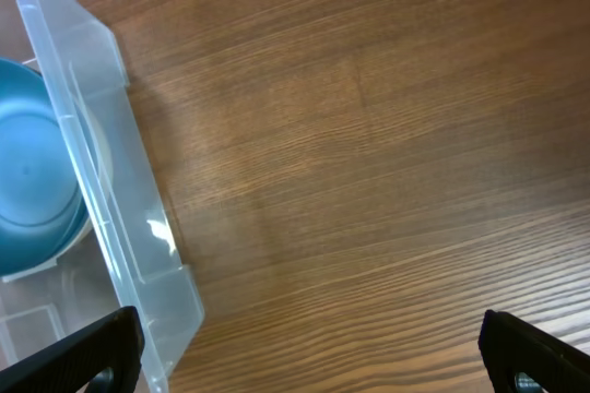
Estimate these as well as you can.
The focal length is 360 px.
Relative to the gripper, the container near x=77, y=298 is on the left.
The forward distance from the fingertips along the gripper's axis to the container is 241 mm.
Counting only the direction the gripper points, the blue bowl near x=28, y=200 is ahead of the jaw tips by 261 mm.
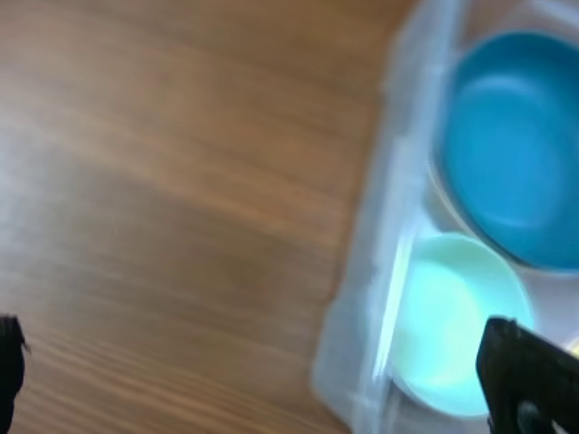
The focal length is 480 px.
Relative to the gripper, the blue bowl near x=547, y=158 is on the right.
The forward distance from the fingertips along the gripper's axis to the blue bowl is 321 mm.
